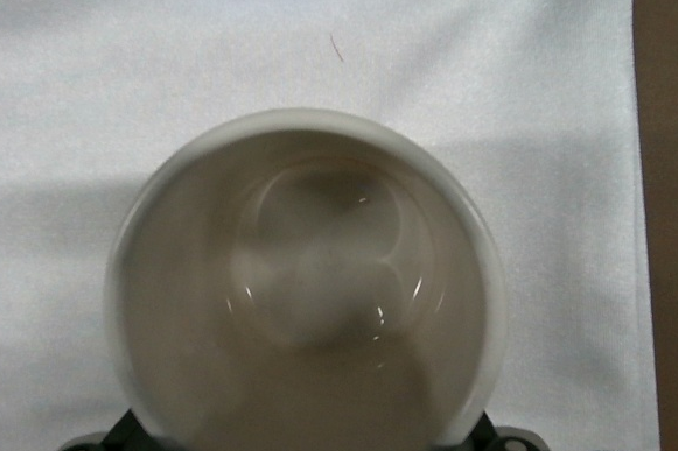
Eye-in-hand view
If something struck the cloth seen at (111, 48) on its left as seen in the photo, would the cloth seen at (111, 48) move toward the edge or the middle of the frame?
the middle
In standard image coordinates, is the x value of the cloth seen at (111, 48) greater than half the image width?
no
